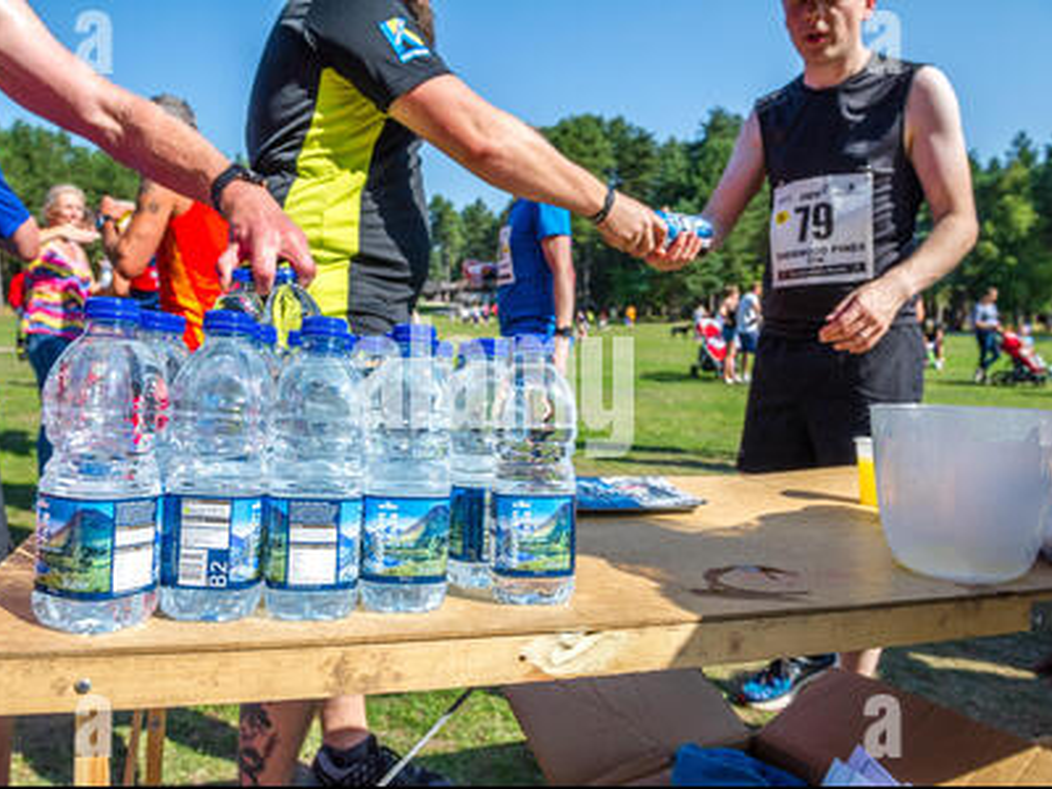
- Can you see whether the spot at pixel 921,448 or the race bib @ 824,232 is farther from the camera?
(A) the spot at pixel 921,448 (B) the race bib @ 824,232
- B
- Is the black running vest @ 842,151 further away from the camera than the running shoe @ 369,769?
(A) Yes (B) No
- A
- Give me the range from the camera to the spot at pixel 345,22.
(A) 0.62 m (B) 1.25 m
- B
- What distance is there between the race bib @ 824,232 and the black running vest @ 842,151?
(A) 0.46 m (B) 0.26 m (C) 0.82 m (D) 0.14 m
- D
- distance from the spot at pixel 345,22 to the running shoe @ 369,769?
(A) 1.58 m (B) 1.03 m
- B
- Let me know the depth of the spot at pixel 561,706.
(A) 1.65 m (B) 1.01 m
- A
- What's the distance from my viewpoint to the spot at pixel 863,243?
(A) 1.74 m (B) 6.68 m (C) 3.41 m
- A
